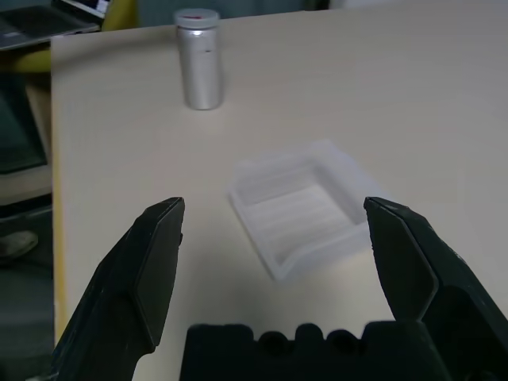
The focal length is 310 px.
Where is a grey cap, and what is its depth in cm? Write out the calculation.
Pixel: (191, 19)
Endpoints: (175, 19), (218, 19)
Span in the image = 218 - 175 = 43 px
Physical span ~ 4.5 cm
Distance = focal length * physical span / span in the image = 310 * 4.5 / 43 = 32.4 cm
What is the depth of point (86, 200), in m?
0.262
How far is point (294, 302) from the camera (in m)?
0.206
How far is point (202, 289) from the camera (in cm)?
21.2
